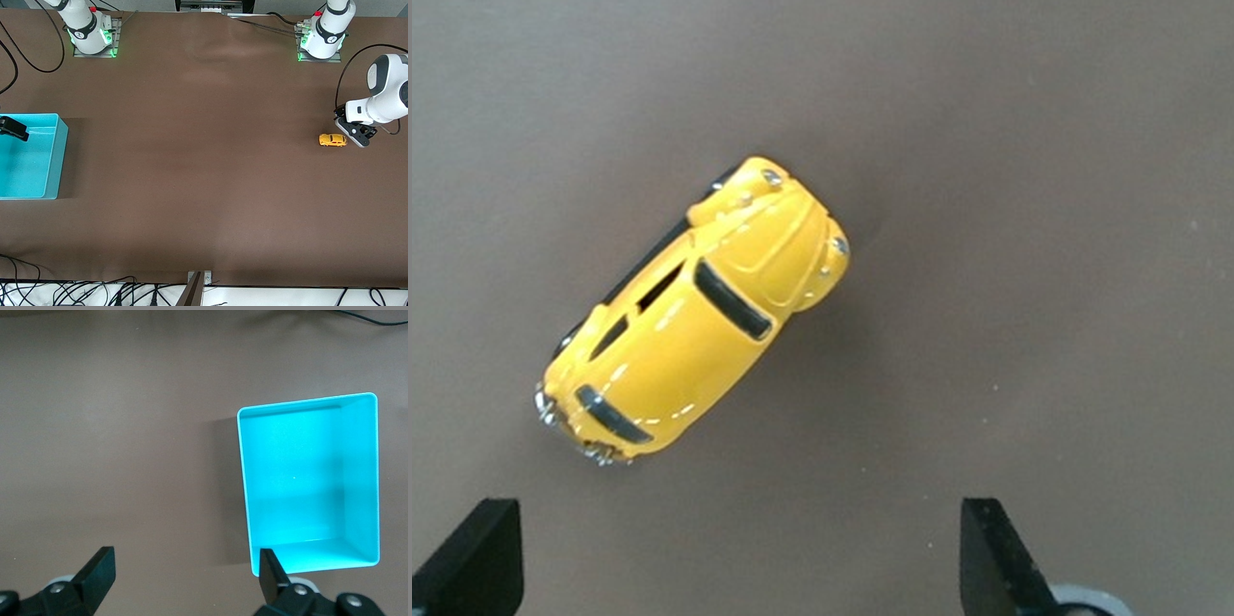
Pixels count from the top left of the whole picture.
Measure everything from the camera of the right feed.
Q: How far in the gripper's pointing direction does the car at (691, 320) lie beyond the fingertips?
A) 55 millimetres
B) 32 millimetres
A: A) 55 millimetres
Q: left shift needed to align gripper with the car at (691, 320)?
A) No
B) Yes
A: B) Yes
